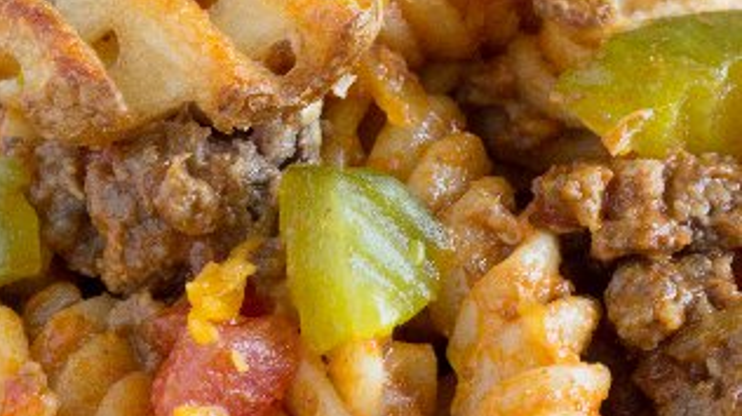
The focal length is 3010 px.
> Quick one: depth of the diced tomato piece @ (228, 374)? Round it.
It's roughly 24 cm from the lens.
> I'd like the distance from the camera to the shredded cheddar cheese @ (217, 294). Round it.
The depth is 24 cm.
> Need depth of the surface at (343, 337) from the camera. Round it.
The depth is 23 cm.
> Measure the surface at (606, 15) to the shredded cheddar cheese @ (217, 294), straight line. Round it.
About 4 cm.
